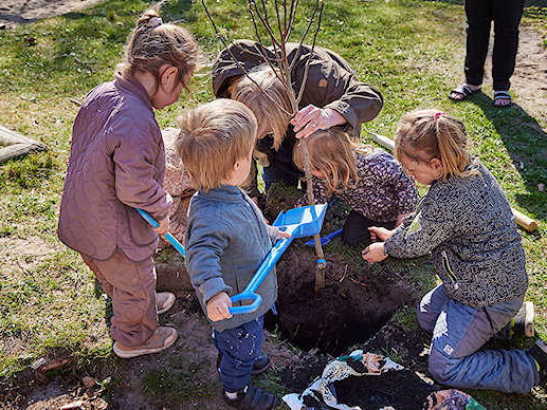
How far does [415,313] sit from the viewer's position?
9.88 ft

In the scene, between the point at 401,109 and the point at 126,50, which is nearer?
the point at 126,50

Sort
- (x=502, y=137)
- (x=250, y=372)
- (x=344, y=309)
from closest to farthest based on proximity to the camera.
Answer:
(x=250, y=372)
(x=344, y=309)
(x=502, y=137)

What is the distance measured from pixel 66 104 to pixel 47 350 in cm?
339

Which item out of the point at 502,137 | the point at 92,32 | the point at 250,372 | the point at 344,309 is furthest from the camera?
the point at 92,32

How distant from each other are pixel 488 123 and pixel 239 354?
3684mm

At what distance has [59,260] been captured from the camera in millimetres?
3483

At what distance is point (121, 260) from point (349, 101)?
1.57 meters

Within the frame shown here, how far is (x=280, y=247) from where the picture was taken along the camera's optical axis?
2.18 metres

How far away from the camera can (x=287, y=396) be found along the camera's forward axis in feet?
8.36

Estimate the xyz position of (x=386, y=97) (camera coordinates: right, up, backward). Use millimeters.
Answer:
(1224, 1161, -5333)

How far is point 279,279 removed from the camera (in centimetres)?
341

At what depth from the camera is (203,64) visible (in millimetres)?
2453

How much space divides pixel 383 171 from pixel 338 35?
3.98 m

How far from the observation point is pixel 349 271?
3374mm

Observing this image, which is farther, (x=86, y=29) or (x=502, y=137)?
(x=86, y=29)

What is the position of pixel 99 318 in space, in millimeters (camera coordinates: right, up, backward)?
(-1079, -707, -3078)

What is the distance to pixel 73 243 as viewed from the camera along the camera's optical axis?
7.96ft

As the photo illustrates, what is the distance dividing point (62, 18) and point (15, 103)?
296 cm

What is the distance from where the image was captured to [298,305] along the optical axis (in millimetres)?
3300

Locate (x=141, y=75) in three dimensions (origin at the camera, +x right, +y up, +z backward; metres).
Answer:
(-0.62, 0.61, -2.31)

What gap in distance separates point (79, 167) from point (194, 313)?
124cm

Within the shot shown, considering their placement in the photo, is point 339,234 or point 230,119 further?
point 339,234
